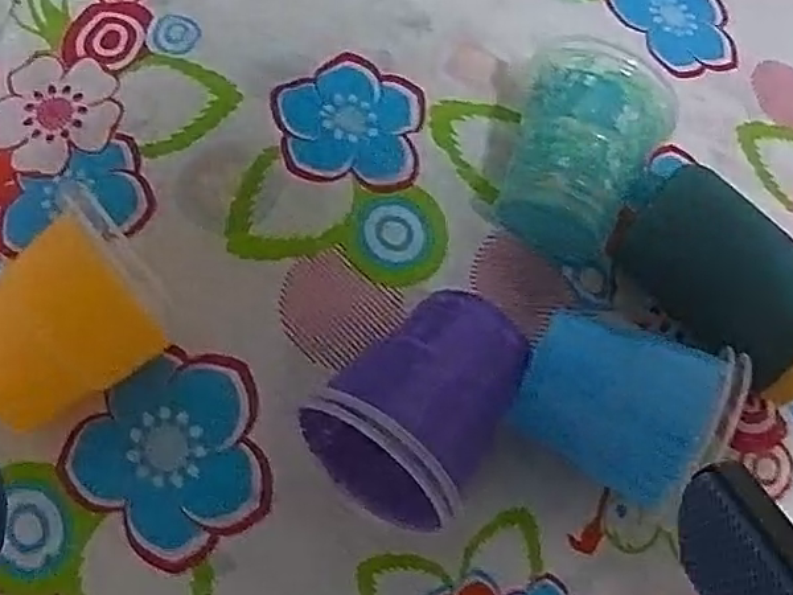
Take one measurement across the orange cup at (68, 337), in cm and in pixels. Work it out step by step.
Physical size ≈ 6.2 cm
Edge pixels: (6, 264), (111, 388)
Size in the image = sqrt((111 - 6)^2 + (388 - 264)^2) = 162 px
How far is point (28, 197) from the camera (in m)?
0.367
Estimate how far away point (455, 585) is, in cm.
29.7
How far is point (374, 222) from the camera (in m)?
0.373
